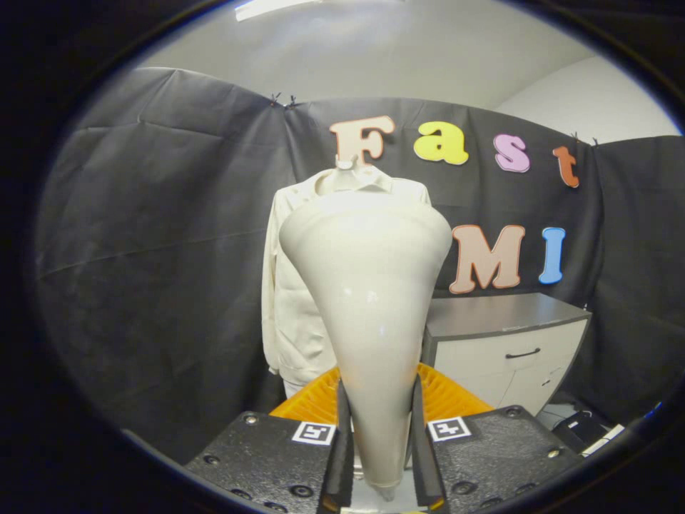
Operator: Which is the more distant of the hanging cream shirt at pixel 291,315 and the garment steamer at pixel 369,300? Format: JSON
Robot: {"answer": "hanging cream shirt"}
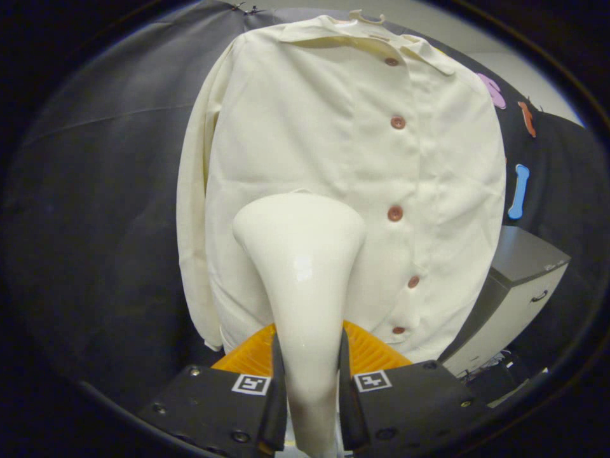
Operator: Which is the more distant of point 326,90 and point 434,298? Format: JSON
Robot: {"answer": "point 434,298"}
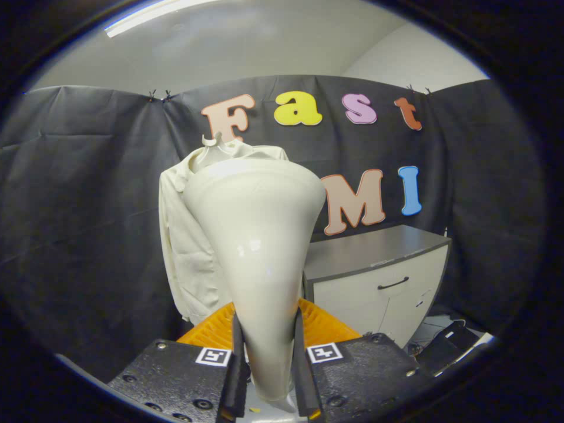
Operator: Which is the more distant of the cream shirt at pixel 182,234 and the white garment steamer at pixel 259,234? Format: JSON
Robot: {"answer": "cream shirt"}
